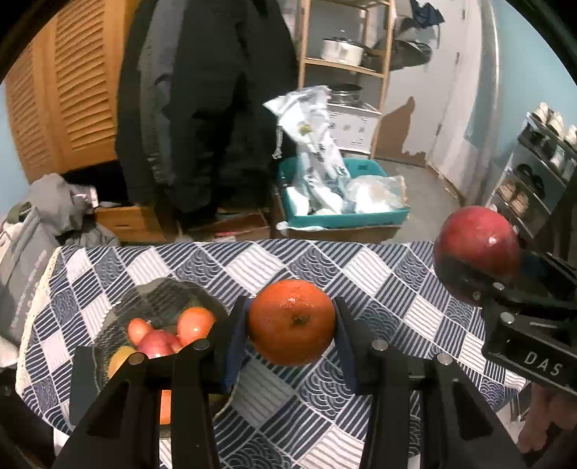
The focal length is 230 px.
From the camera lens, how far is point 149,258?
14.57 inches

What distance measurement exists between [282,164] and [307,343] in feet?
2.015

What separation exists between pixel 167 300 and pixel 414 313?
443 mm

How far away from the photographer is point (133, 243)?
805 millimetres

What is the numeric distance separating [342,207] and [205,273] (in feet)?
1.301

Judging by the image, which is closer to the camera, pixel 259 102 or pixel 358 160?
pixel 259 102

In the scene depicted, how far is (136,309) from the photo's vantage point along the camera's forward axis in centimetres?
31.7

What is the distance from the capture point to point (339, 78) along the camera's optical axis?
812 mm

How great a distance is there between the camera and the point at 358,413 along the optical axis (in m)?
0.227

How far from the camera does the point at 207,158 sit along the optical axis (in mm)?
517

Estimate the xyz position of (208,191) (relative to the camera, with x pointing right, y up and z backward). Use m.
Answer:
(-0.213, 0.117, -0.570)

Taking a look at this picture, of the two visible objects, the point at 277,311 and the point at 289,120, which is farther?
the point at 289,120

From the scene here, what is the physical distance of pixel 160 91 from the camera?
14.89 inches

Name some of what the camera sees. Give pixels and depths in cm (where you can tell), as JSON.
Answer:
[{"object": "shoe rack", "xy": [540, 171]}, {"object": "blue-and-white patterned cloth", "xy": [364, 274], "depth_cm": 39.8}, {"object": "dark glass bowl", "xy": [157, 289]}, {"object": "wooden shelf rack", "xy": [346, 64], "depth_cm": 56.5}]

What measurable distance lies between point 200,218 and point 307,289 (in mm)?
804

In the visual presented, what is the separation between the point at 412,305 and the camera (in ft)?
1.201

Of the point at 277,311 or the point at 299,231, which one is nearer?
the point at 277,311

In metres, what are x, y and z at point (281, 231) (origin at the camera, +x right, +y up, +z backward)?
(-0.018, 0.009, -0.562)
